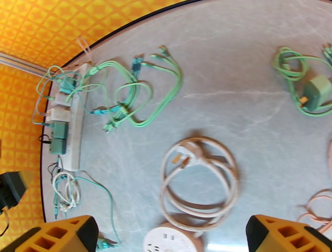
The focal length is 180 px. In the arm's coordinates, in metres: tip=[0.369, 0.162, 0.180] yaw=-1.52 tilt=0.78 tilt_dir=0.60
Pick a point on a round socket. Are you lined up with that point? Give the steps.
Round socket: pixel (166, 243)
Going straight down, the gripper lands at: (227, 186)
Error right in the picture ≈ -0.087 m
Error up in the picture ≈ -0.096 m
Picture right, in the arm's axes = (cos(yaw), sin(yaw)) = (cos(-1.52), sin(-1.52)) = (0.051, -0.999)
Picture up, in the arm's axes = (-sin(yaw), cos(yaw)) = (0.999, 0.051)
Move = error right * picture right + error up * picture up = -0.087 * (0.051, -0.999) + (-0.096) * (0.999, 0.051) = (-0.100, 0.082) m
New position = tip + move = (0.369, 0.162) + (-0.100, 0.082) = (0.269, 0.244) m
Length of the move = sqrt((-0.100)^2 + 0.082^2) = 0.129 m
Lined up (within 0.02 m)? 0.129 >= 0.02, so no
